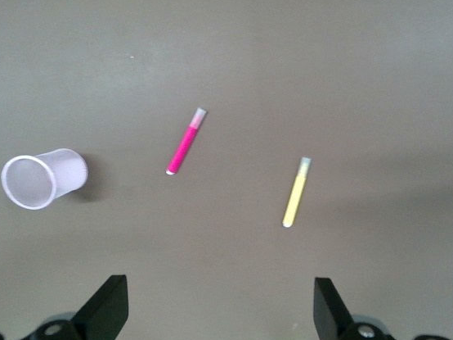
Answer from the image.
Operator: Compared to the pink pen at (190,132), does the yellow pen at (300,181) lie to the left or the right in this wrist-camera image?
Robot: Right.
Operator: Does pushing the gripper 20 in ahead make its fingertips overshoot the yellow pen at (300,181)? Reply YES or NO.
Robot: YES.
